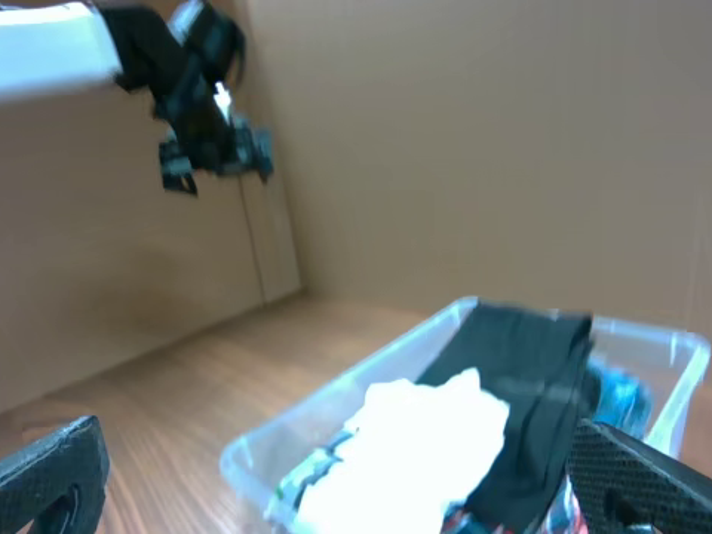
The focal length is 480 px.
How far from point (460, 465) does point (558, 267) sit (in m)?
0.431

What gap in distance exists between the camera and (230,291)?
3.669 feet

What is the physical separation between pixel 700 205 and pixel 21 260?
102.3 cm

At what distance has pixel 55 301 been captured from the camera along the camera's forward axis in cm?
86.7

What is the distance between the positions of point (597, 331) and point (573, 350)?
0.059 meters

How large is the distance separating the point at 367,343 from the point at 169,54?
58.0 centimetres

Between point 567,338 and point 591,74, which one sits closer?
point 567,338

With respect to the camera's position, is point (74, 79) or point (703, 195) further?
point (703, 195)

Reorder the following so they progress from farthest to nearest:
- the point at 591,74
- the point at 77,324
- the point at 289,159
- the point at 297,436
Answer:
the point at 289,159, the point at 77,324, the point at 591,74, the point at 297,436

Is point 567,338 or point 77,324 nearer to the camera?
point 567,338

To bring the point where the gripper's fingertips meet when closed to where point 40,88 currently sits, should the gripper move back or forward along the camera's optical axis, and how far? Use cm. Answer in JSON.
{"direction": "forward", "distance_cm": 26.7}

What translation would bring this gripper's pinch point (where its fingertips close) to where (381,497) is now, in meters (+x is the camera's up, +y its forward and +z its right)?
(-0.142, 0.272, 0.021)

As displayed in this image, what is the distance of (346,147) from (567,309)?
0.509 metres

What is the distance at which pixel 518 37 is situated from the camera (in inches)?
25.44

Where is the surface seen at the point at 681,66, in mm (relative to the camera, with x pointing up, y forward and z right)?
(222, 530, 359)

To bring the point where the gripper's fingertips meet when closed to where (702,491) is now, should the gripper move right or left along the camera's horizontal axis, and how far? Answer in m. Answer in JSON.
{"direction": "right", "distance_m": 0.049}

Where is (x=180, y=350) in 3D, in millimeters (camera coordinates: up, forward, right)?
(-170, 971, -357)

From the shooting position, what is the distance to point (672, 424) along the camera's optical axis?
0.369m

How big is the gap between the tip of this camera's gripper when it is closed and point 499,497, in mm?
324

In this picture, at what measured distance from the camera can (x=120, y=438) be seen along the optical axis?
69.1cm

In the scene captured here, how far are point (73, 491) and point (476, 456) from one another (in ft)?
1.135

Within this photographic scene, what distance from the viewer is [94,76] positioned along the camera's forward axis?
1.280 feet

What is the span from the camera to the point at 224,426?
2.248 feet

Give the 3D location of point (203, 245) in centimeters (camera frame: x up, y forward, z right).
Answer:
(4.8, 106.3, -33.7)

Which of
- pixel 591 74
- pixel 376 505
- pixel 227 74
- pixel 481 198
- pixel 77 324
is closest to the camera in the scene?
pixel 376 505

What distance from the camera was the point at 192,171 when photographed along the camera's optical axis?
578mm

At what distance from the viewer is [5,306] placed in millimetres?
815
